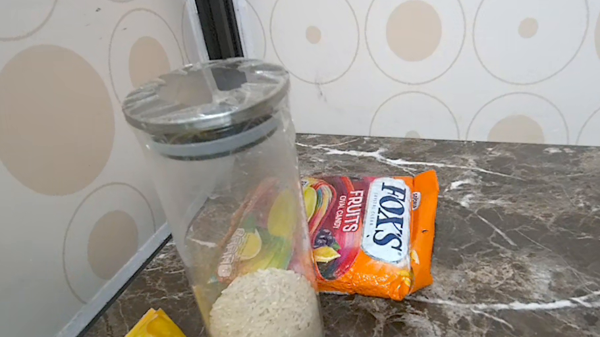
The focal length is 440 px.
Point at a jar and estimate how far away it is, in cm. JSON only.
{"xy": [210, 117], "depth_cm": 16.1}
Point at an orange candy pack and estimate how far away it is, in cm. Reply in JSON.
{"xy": [372, 216], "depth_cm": 31.3}
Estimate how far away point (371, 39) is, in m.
0.476
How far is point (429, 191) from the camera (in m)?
0.355
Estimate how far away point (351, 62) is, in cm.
49.5
